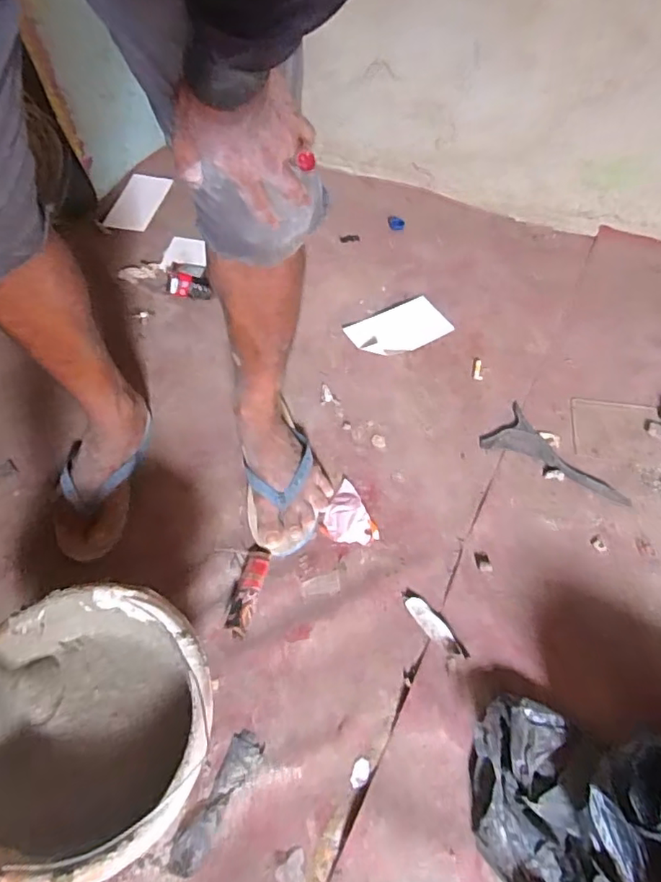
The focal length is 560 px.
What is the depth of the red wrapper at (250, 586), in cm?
74.0
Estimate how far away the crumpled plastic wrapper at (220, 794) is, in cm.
60.9
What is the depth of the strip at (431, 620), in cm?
70.9
